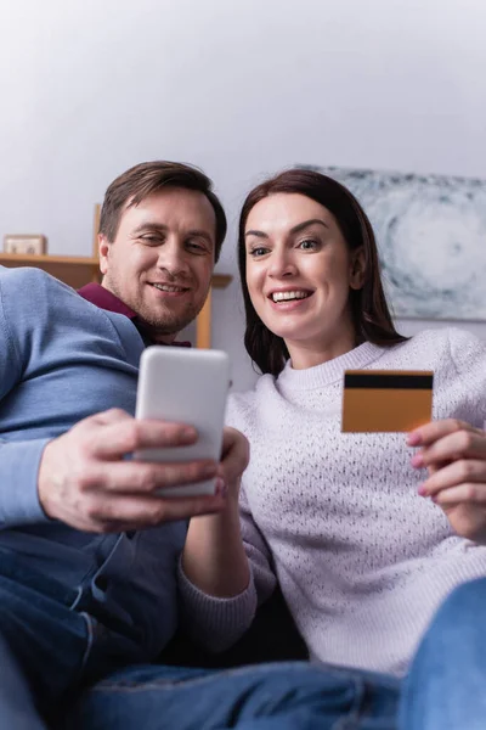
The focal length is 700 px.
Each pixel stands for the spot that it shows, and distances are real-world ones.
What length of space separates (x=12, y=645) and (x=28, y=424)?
313mm

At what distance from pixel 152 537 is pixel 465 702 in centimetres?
59

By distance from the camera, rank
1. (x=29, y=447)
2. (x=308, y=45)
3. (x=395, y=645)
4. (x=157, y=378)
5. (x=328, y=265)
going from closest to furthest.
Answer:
(x=157, y=378) < (x=29, y=447) < (x=395, y=645) < (x=328, y=265) < (x=308, y=45)

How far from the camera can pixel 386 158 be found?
10.6 feet

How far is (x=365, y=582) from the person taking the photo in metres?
1.17

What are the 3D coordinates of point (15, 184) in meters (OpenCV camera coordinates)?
(-0.96, -0.76, 2.96)

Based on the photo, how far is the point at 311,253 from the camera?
1.38 meters

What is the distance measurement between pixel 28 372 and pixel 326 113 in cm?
254

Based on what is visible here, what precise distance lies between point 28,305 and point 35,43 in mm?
2384

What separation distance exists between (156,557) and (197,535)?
7cm

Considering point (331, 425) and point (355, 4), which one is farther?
point (355, 4)

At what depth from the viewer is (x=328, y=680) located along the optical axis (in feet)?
2.33

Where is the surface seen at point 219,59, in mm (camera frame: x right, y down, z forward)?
(-105, -1355, 3107)

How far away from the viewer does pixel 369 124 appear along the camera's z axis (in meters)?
3.22

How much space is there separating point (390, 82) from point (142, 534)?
2.83 m

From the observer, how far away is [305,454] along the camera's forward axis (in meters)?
1.24

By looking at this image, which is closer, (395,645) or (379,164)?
(395,645)

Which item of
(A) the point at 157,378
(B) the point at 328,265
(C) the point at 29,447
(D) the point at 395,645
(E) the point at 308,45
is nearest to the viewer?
(A) the point at 157,378

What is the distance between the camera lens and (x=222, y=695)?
0.74 metres

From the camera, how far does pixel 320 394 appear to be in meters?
1.36

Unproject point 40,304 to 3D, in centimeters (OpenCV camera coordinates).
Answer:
(-30, -9, 105)

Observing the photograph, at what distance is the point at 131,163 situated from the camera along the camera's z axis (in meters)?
3.02

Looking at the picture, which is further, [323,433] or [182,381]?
[323,433]
